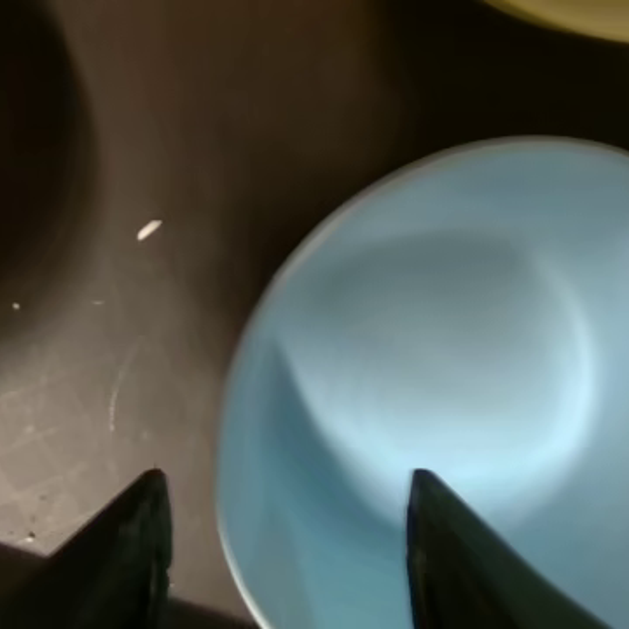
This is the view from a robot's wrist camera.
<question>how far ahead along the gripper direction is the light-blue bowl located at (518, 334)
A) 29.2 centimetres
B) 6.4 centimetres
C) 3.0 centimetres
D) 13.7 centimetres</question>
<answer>B) 6.4 centimetres</answer>
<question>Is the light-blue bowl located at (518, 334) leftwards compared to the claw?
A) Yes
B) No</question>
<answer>B) No</answer>
